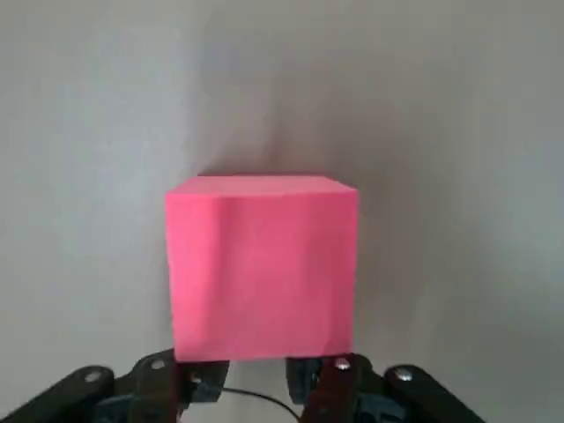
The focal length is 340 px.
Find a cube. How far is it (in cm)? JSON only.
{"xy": [261, 247], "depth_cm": 10.4}
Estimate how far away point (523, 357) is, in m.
0.203
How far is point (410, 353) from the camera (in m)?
0.194
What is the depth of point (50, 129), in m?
0.150
